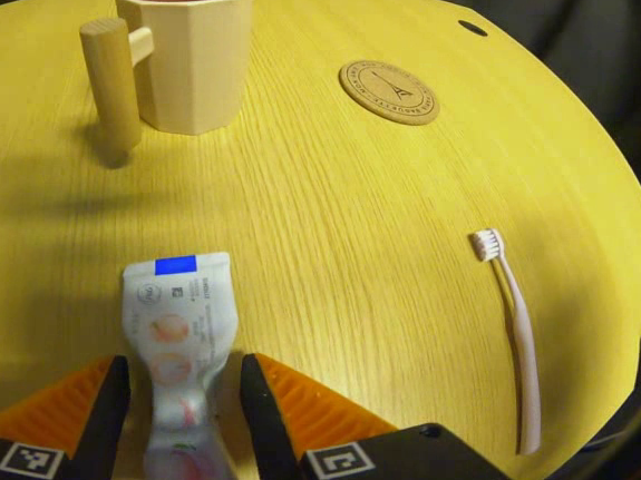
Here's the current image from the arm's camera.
How far is pixel 168,331 from where the picture was taken?

11.7 cm

Please report the distance between the lens and pixel 252,320.

16.9 cm

the depth at pixel 112,327?

14.3 cm

How far away does pixel 227,422 sit from the point where this was shot?

13.6 cm

Pixel 205,240 or pixel 346,3: which one is nearer the camera?

pixel 205,240

camera to pixel 61,246 distance pls

15.2 cm

